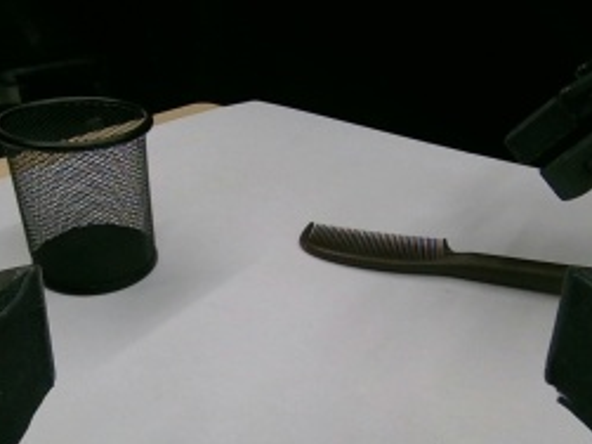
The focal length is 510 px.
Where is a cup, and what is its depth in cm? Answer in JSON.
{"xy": [79, 187], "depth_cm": 28.2}
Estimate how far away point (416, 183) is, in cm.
49.0
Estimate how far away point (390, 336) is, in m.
0.301
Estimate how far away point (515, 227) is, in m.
0.425
